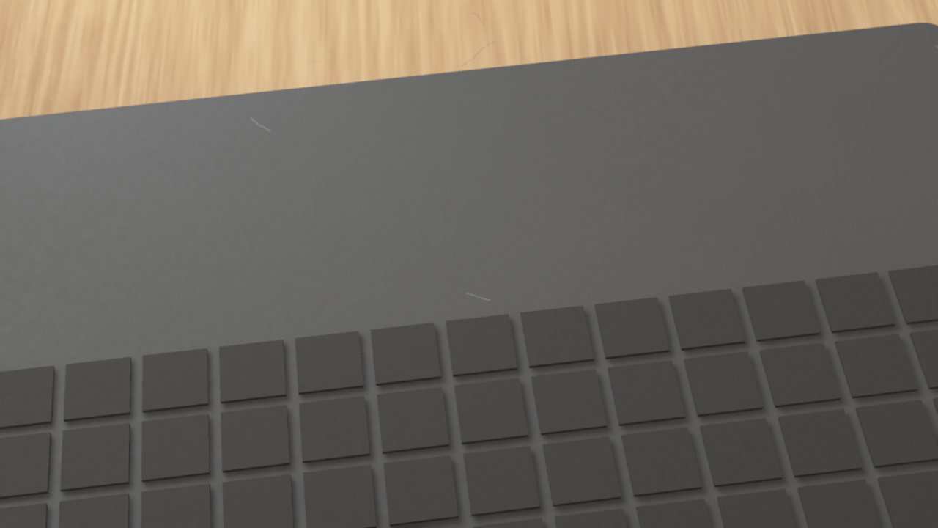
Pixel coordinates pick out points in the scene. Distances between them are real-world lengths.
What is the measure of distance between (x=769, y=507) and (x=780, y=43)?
149 millimetres

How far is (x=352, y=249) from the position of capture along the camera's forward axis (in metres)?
0.390

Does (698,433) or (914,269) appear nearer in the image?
(698,433)

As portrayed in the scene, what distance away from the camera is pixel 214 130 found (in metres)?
0.415

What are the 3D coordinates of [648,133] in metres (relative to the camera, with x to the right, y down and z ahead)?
(0.050, -0.036, 0.411)

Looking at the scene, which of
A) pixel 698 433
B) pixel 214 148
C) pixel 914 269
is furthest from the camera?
pixel 214 148

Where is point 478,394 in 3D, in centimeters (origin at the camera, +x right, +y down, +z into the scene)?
(0.2, 3.2, 36.2)

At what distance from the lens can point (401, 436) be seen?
0.356 m

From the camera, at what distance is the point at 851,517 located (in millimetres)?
341

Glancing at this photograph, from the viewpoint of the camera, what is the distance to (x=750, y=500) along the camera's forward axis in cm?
34.4

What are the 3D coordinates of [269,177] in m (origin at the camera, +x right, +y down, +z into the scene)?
(-0.054, -0.024, 0.405)

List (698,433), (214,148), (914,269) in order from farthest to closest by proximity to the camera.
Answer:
(214,148)
(914,269)
(698,433)

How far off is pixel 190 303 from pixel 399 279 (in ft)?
0.176

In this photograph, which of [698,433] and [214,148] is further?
[214,148]

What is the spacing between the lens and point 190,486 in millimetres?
350

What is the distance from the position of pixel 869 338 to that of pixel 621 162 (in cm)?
8.2

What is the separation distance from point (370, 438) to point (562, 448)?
4.6 centimetres

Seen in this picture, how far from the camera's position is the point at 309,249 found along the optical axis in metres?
0.390

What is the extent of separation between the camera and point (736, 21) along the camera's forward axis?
0.452 metres

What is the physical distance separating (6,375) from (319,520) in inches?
3.52

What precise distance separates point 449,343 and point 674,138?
0.296 feet

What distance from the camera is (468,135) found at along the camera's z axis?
0.412 meters
